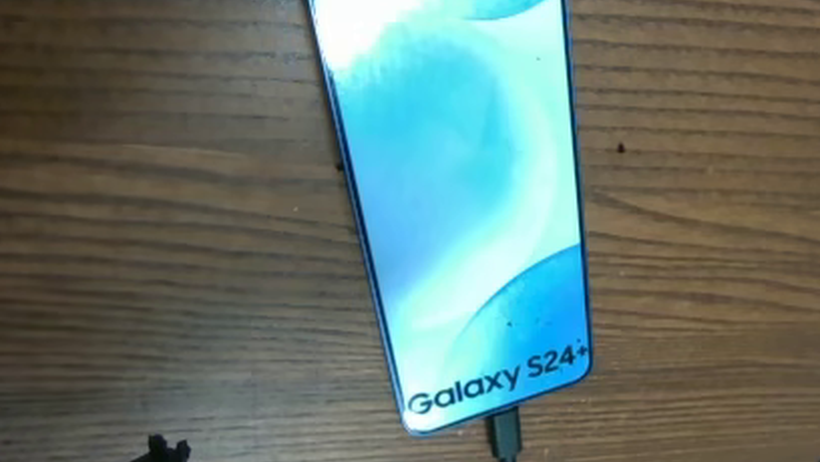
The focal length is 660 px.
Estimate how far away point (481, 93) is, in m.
0.20
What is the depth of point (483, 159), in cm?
20.6
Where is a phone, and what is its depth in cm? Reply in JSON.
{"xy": [439, 13], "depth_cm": 18.6}
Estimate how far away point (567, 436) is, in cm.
27.1
